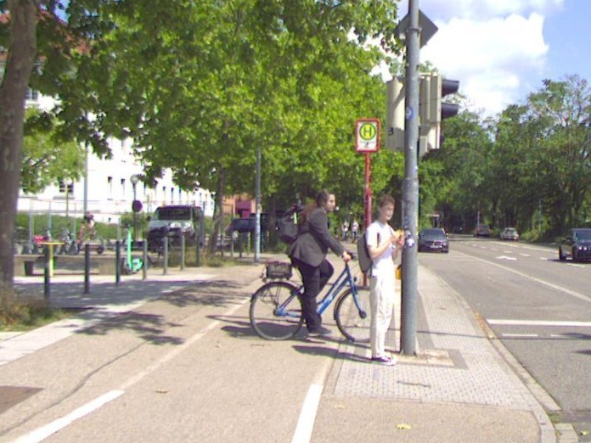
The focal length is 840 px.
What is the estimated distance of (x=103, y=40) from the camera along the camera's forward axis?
556 inches

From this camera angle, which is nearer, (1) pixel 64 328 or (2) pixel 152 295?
(1) pixel 64 328

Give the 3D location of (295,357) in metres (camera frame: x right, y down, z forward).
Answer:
(0.01, 1.42, 9.13)

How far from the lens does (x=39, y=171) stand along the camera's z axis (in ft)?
132

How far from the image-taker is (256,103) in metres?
21.9

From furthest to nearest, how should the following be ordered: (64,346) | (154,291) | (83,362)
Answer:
(154,291), (64,346), (83,362)

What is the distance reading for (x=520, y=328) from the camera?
40.7ft

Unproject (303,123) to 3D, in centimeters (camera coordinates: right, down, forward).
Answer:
(23, -238, 2131)

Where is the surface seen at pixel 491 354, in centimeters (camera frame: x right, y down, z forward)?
(239, 156, 1006)

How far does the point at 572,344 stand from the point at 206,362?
505 centimetres

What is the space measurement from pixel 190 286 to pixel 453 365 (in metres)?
6.95

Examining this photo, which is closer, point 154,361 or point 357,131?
point 154,361

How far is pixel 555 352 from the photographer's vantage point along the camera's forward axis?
10187 mm

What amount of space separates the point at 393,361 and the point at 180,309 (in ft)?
13.5

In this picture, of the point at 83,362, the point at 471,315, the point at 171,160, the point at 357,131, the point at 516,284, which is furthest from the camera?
the point at 171,160

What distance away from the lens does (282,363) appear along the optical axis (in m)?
8.76

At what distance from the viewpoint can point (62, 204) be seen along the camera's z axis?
57.9 meters

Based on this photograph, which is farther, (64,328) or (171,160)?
(171,160)

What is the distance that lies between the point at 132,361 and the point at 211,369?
0.84 m

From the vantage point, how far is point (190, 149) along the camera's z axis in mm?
22988

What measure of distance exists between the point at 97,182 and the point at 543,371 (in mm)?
51266

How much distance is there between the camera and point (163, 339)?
9820mm

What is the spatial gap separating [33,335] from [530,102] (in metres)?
73.8
